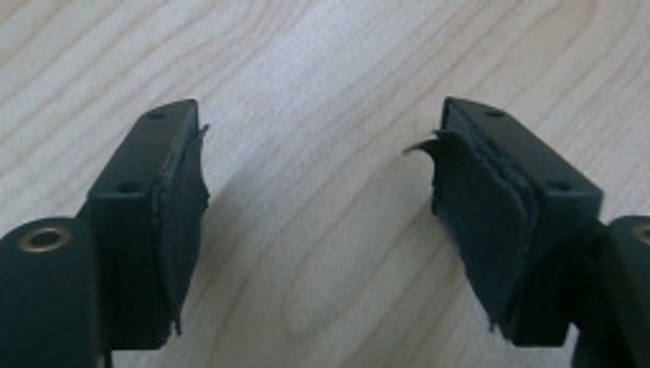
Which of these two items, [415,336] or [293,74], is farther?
[293,74]

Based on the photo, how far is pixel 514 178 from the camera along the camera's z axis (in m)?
0.077

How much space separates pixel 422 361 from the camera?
0.102 meters

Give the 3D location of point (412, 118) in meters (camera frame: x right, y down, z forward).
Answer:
(0.019, -0.014, 0.121)

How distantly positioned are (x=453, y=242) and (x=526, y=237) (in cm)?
3.7

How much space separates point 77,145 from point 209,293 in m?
0.044

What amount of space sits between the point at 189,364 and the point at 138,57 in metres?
0.070

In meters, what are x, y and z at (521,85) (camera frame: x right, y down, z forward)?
(0.043, -0.022, 0.124)

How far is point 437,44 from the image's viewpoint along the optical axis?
128 mm

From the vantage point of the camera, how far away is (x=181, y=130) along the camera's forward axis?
87 mm

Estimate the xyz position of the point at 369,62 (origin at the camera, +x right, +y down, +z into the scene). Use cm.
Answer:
(1.0, -2.8, 12.6)

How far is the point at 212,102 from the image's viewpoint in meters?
0.121

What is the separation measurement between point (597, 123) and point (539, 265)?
0.196 feet

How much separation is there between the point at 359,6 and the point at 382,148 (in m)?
0.038

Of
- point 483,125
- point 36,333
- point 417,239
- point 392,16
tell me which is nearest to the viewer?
point 36,333

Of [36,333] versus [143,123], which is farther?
[143,123]

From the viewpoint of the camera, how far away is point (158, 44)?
0.127 metres

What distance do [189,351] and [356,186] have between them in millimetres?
45

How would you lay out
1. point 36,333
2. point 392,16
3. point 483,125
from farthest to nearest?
1. point 392,16
2. point 483,125
3. point 36,333

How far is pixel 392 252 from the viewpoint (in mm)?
109

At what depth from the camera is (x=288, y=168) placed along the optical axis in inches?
4.53

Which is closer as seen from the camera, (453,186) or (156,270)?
(156,270)

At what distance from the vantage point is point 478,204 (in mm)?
87
